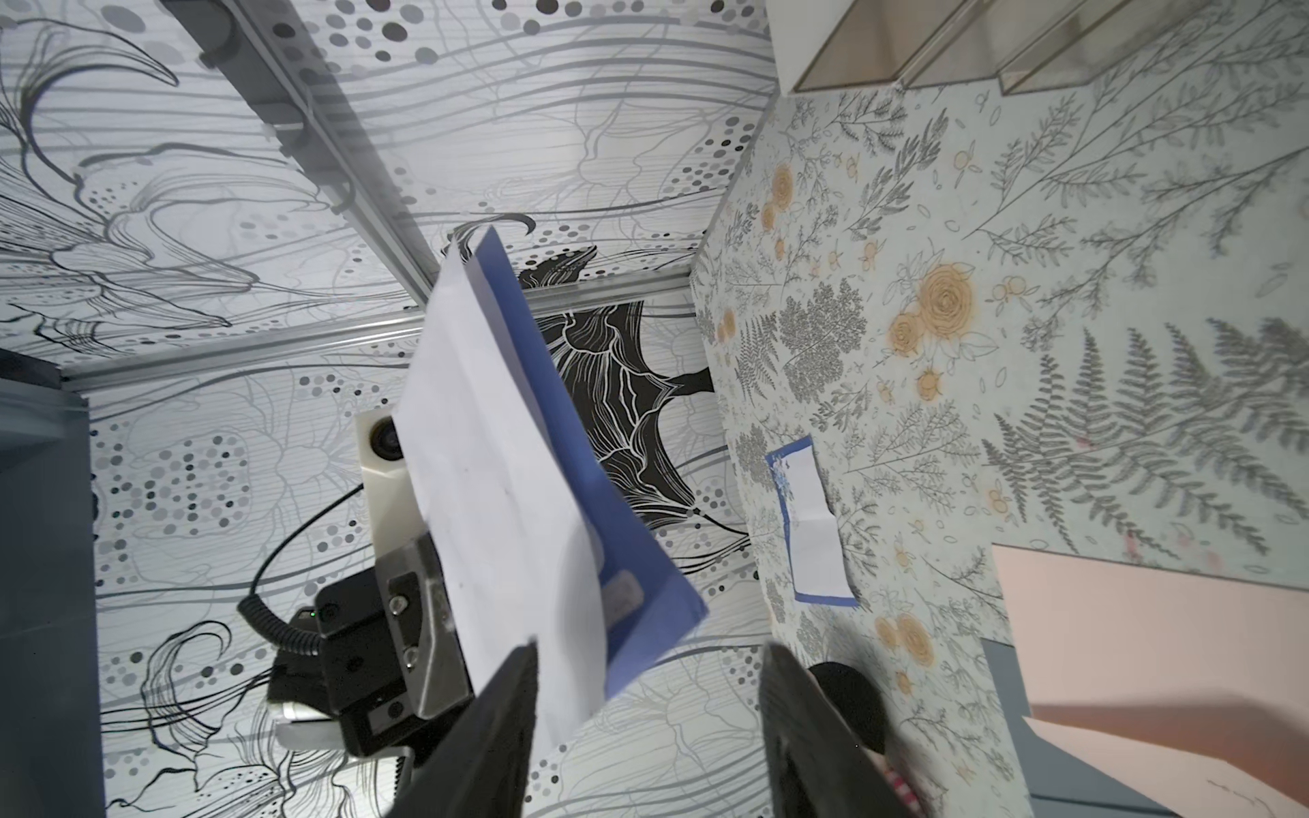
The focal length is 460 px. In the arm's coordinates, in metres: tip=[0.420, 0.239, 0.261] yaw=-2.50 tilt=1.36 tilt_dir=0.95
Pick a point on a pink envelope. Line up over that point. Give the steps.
Pink envelope: at (1161, 660)
Where the gripper would land: (651, 670)
Error right in the image: about 0.007 m
Error up in the image: about -0.125 m, ignoring height (the point only appears above the landing spot because of the viewpoint)
Image right, in the arm's axes = (cos(yaw), sin(yaw)) = (cos(-2.50), sin(-2.50)) = (-0.801, -0.598)
Image up, in the arm's axes = (-sin(yaw), cos(yaw)) = (0.598, -0.801)
Move = error right * image right + error up * image up = 0.007 * (-0.801, -0.598) + (-0.125) * (0.598, -0.801) = (-0.080, 0.096) m
Target = tip + move = (0.420, 0.239) + (-0.080, 0.096) = (0.340, 0.335) m
Length of the move = sqrt((-0.080)^2 + 0.096^2) = 0.125 m
Already lined up (within 0.02 m)? 0.125 >= 0.02, so no
